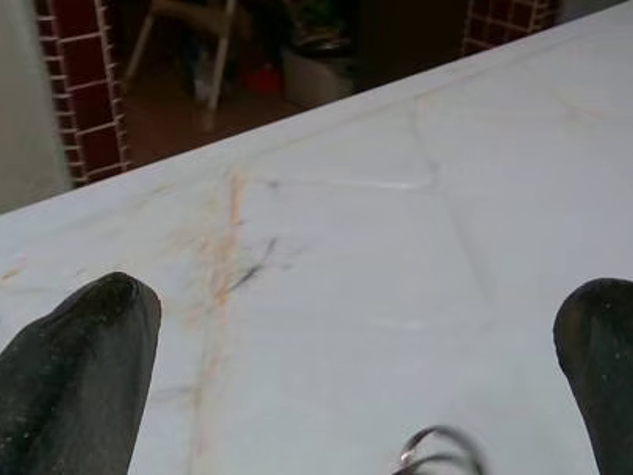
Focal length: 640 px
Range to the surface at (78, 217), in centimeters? Roughly 30.3 centimeters from the viewpoint.
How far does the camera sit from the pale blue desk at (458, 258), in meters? Close to 0.285 meters.
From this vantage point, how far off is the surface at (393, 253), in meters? 0.287 meters.
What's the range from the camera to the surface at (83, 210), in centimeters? Close to 30.8 centimeters.
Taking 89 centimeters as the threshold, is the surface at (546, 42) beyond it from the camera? nope
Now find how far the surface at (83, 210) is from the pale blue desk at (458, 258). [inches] The distance is about 7.2 inches.
